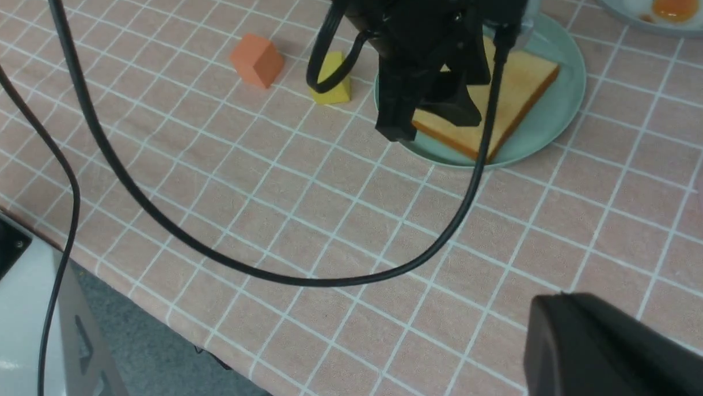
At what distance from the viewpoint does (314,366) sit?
1.348ft

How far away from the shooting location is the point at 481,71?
377 mm

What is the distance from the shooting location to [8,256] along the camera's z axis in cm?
51.7

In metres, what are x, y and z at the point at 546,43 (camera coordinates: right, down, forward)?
(0.183, -0.145, 0.493)

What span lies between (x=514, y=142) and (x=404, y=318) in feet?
0.592

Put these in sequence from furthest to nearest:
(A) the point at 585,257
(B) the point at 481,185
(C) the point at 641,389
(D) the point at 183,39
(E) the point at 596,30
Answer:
(D) the point at 183,39, (E) the point at 596,30, (B) the point at 481,185, (A) the point at 585,257, (C) the point at 641,389

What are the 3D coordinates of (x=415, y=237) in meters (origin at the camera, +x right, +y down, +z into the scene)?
(0.055, 0.033, 0.441)

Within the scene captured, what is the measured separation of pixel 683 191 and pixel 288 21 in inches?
16.75

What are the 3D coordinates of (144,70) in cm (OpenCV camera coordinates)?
(-23.8, -14.6, 60.8)

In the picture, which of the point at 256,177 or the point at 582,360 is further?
the point at 256,177

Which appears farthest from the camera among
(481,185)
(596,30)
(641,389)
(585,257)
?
(596,30)

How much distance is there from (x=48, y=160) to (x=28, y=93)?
0.386 feet

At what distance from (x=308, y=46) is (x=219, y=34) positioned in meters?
0.114

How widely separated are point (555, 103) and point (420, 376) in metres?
0.263

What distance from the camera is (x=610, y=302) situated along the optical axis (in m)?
0.383

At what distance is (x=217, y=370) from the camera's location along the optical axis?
1195mm

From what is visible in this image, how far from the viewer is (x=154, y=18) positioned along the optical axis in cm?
64.7

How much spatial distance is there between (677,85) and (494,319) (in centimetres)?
26.2

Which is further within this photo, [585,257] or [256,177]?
[256,177]

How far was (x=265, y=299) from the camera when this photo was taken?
44.6 cm

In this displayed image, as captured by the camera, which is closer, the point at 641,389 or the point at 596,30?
the point at 641,389

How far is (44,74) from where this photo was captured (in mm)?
646

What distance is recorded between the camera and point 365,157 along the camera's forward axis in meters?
0.489
